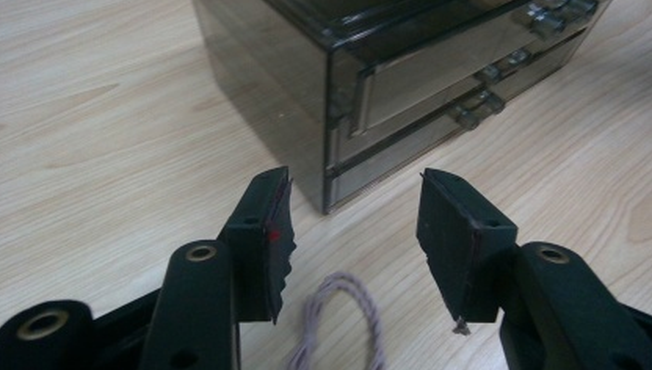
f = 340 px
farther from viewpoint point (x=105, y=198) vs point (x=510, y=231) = Point (x=105, y=198).
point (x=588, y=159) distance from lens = 22 cm.
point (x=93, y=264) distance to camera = 17 cm.
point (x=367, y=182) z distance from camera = 19 cm.
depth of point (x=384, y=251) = 18 cm.
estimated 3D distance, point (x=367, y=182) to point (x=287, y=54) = 9 cm.
